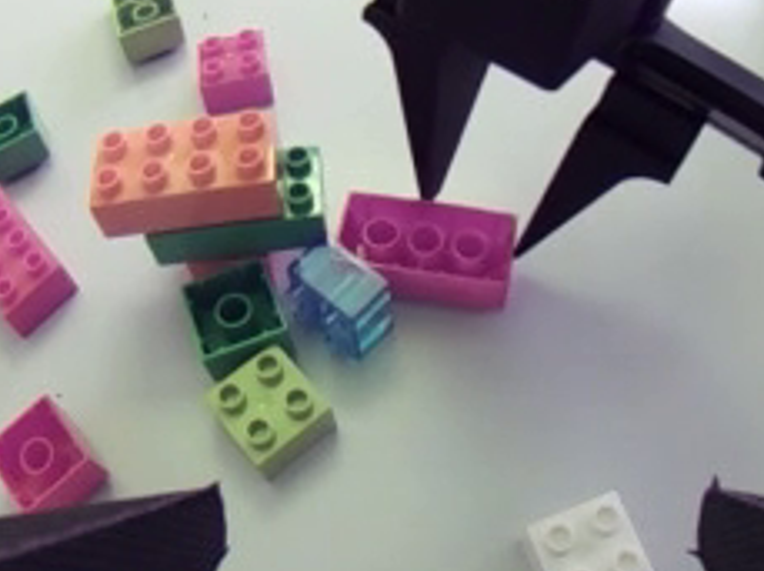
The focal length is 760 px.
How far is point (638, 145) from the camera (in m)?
0.208
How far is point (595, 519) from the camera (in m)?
0.223
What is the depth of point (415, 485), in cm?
24.8
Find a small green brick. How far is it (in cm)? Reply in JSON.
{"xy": [271, 412], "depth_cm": 23.7}
